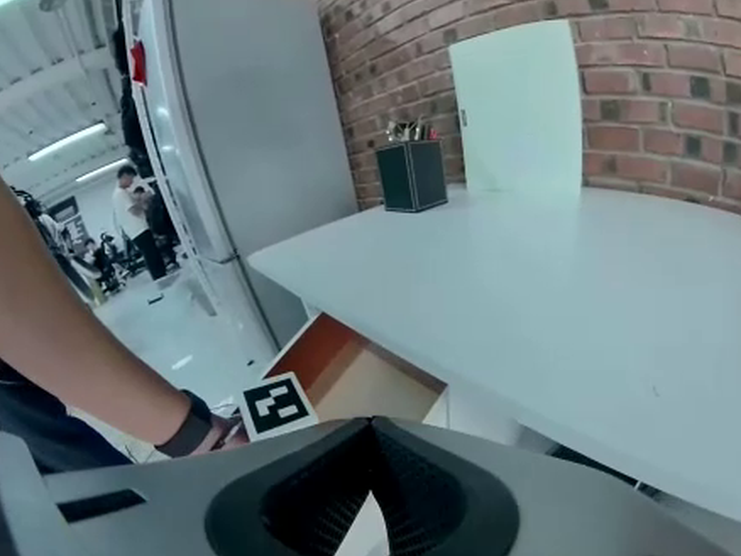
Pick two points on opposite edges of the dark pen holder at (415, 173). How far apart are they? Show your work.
Real size: about 10.9 cm
Edge pixels: (381, 181), (443, 172)
Apparent size = sqrt((443 - 381)^2 + (181 - 172)^2) = 63 px
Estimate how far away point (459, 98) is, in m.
0.451
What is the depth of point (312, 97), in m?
0.695
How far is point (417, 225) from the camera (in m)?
0.368
